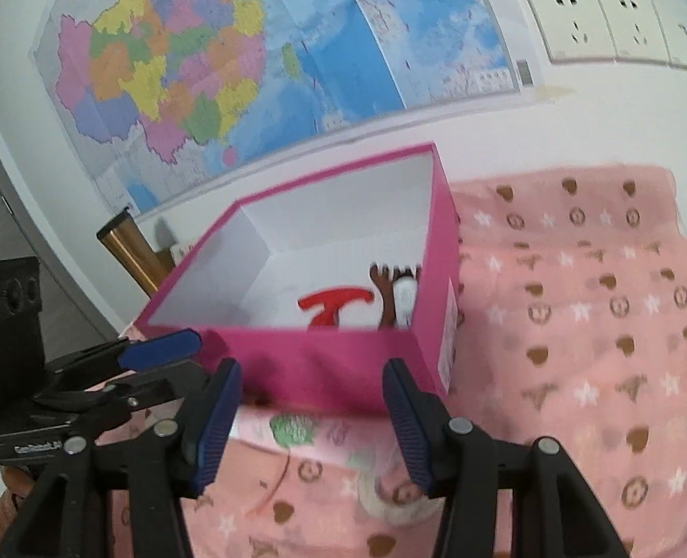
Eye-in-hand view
1. What distance is the point at (423, 395) from the camera at?
Depth: 9.4 centimeters.
2. How much farther into the scene does the point at (538, 273) lie than the point at (286, 375)?
Around 4.5 centimeters deeper.
3. Distance of the point at (174, 56) from the lens?
I'd estimate 34.0 centimeters.
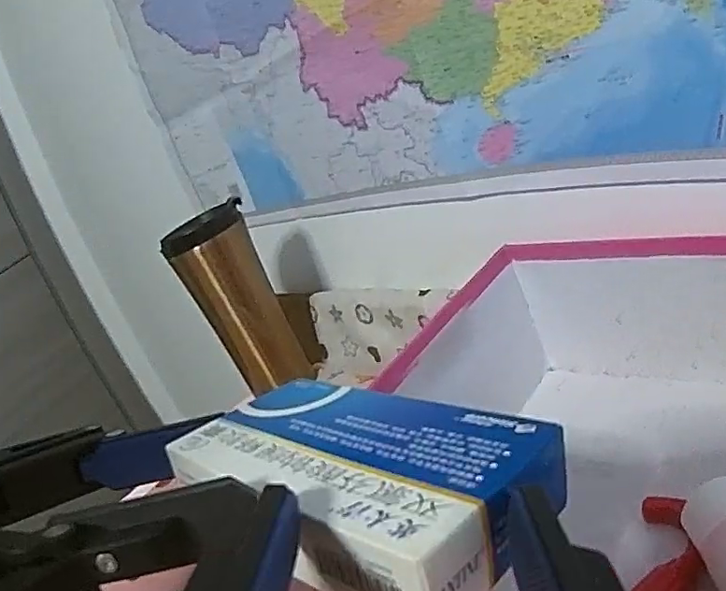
4. What distance is the point at (537, 117) from the camera at?
Depth: 35.6 centimeters.
5. How much farther into the scene does the point at (139, 230) lie than the point at (341, 224)?
Around 43.4 centimeters deeper.
6. Distance of the point at (95, 324) from the lens?
I'd estimate 137.9 centimeters.
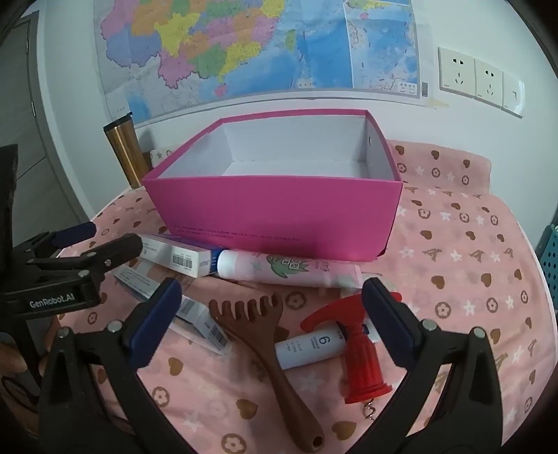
7. What distance is the point at (439, 315) from the camera at?
Depth: 14.6 centimeters.
8. How much farther into the scene does the point at (274, 37) lie than the point at (440, 252)?
Around 9.6 centimeters deeper.
9. Distance of the point at (383, 63) from the lens?
I'd estimate 26.6 centimeters.
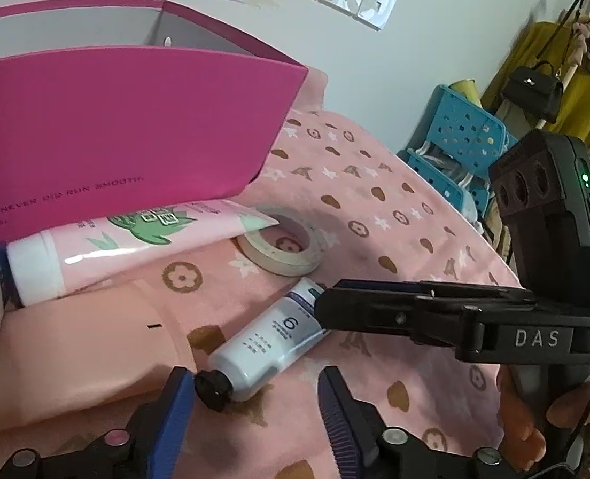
10. What distance is the point at (25, 284) from the camera at?
Depth: 10.1 centimeters.
11. How much farther into the scene does the point at (475, 198) lie than the point at (380, 194)?
Around 66.3 centimeters deeper.
12. Distance of the point at (148, 409) from the lens?
I'd estimate 8.0 centimeters.
